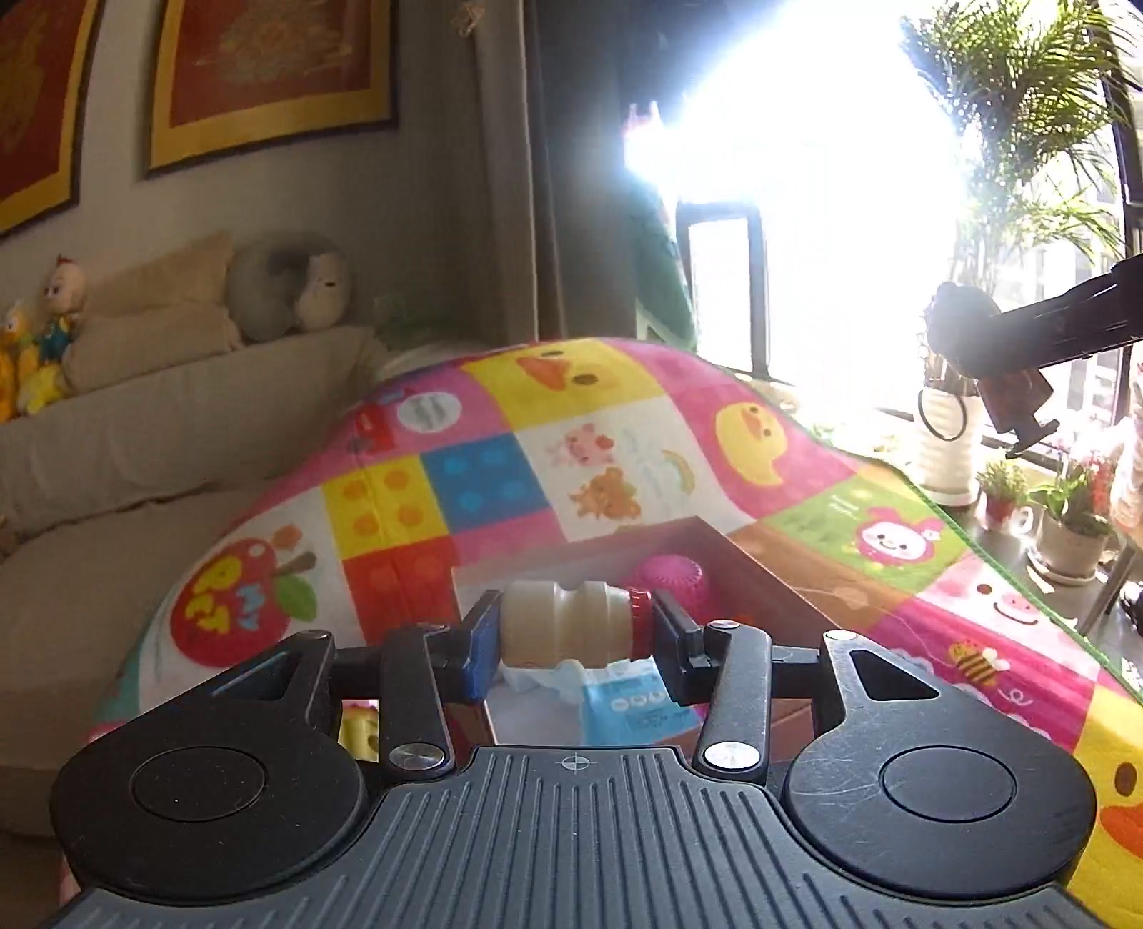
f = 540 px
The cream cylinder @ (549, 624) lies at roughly 11.8 cm from the camera.
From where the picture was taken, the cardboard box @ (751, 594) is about 34.6 cm away.
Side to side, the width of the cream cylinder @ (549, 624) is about 1.6 cm.
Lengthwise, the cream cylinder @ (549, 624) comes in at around 3.0 cm.
